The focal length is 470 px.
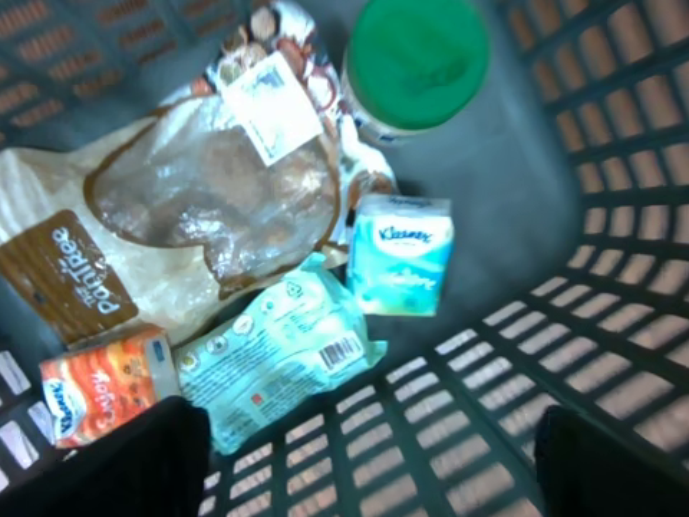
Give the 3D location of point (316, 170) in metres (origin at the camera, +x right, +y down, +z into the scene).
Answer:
(-0.016, -0.051, 0.274)

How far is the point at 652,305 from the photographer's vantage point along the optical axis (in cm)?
22.5

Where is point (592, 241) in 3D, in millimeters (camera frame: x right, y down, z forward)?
(160, -11, 293)

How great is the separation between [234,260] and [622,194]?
23.1cm

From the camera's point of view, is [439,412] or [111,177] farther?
[111,177]

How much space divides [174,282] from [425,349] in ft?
0.533

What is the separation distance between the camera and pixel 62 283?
27.1 cm

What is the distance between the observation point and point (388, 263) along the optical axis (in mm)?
268

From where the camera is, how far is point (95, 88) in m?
0.260

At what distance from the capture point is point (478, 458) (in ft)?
0.650

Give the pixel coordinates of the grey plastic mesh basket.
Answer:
(652, 173)

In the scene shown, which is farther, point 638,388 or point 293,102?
point 293,102

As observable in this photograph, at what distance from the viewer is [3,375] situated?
26.8cm

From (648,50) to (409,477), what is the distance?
22.3 cm

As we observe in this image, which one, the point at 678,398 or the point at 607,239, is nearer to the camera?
the point at 678,398

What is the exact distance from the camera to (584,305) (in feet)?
0.841

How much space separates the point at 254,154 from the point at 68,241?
0.370 ft

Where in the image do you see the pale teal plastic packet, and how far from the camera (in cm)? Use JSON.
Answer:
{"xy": [282, 361], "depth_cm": 29.0}

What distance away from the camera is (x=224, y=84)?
26.5cm
